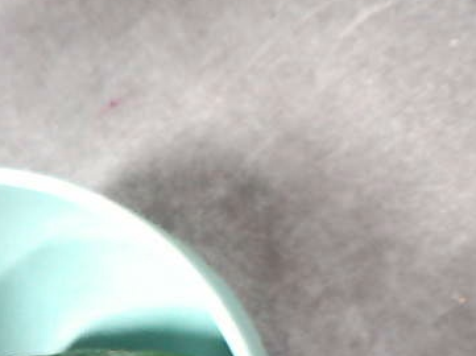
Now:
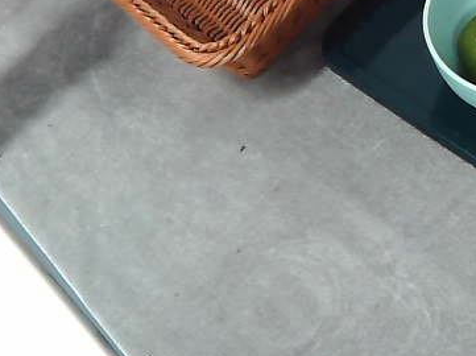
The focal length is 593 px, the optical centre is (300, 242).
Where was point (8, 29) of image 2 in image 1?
out of view
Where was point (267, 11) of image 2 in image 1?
out of view
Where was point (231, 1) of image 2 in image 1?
out of view
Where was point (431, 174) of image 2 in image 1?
out of view
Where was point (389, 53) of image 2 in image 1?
out of view
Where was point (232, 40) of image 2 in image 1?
out of view
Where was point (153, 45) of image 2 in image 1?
out of view
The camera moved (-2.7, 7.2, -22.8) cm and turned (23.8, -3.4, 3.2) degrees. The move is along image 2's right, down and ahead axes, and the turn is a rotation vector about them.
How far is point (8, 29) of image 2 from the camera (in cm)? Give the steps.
Same point in image 1: out of view, so can't triangulate
Depth by eye ≈ 52.4 cm
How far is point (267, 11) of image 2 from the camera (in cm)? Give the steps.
Same point in image 1: out of view, so can't triangulate
Depth by eye ≈ 37.3 cm
